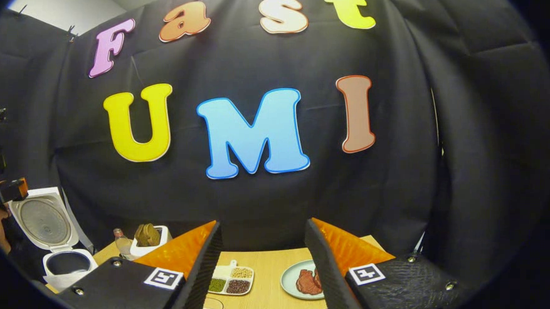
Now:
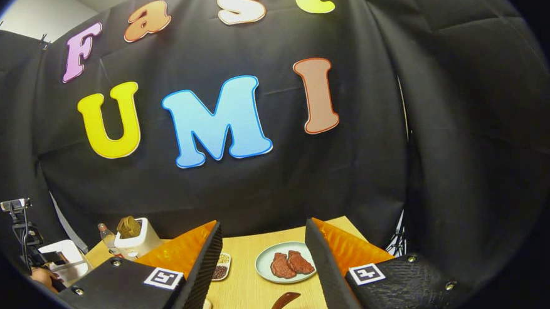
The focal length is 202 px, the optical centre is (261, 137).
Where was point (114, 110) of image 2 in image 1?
[144, 112]
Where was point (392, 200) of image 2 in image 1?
[417, 220]
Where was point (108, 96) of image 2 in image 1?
[138, 96]
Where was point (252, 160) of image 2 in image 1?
[287, 176]
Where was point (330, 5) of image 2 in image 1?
[371, 21]
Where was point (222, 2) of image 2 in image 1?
[264, 10]
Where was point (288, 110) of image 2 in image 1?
[327, 127]
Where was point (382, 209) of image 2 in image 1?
[406, 229]
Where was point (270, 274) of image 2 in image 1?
[295, 290]
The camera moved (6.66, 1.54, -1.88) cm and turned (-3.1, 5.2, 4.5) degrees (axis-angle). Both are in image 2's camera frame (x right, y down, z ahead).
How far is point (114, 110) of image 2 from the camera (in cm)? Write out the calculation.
Match in image 1: (144, 112)
Lens distortion: too large to triangulate
Estimated depth ~ 62.2 cm
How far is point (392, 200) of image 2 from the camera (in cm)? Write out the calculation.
Match in image 1: (417, 220)
Lens distortion: too large to triangulate
Estimated depth ~ 69.3 cm
